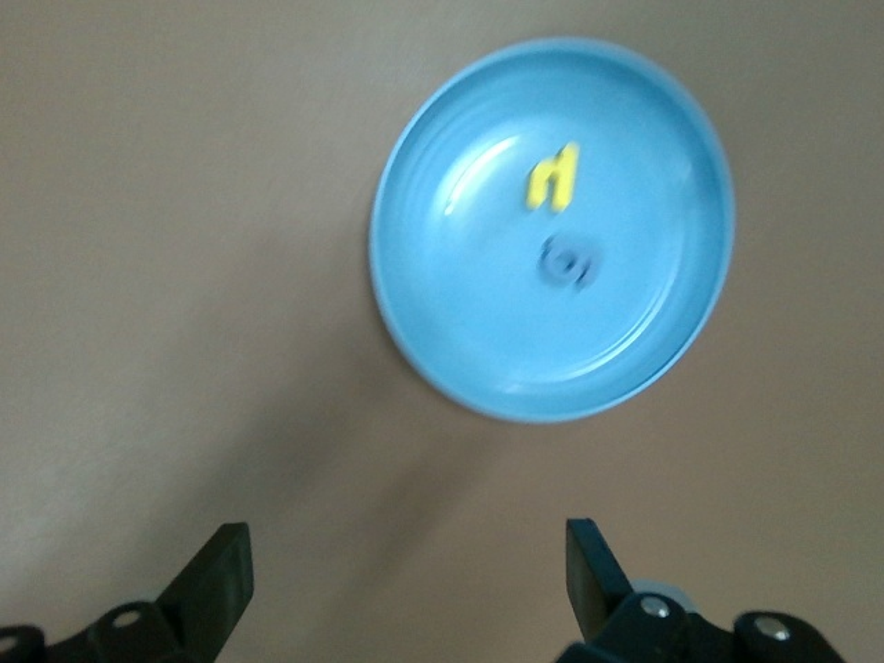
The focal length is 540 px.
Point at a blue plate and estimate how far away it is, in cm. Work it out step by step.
Location: (550, 242)
Edge pixels: (415, 367), (687, 94)
Span in the image = sqrt((687 - 415)^2 + (367 - 94)^2) = 385 px
Real span ≈ 19.9 cm
Distance = focal length * real span / span in the image = 540 * 19.9 / 385 = 27.9 cm
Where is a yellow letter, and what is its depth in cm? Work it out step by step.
Location: (560, 169)
Edge pixels: (531, 172), (575, 178)
Span in the image = sqrt((575 - 531)^2 + (178 - 172)^2) = 44 px
Real span ≈ 2.4 cm
Distance = focal length * real span / span in the image = 540 * 2.4 / 44 = 29.5 cm
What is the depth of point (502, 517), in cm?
34.1
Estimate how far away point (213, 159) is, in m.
0.27
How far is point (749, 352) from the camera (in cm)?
34.0
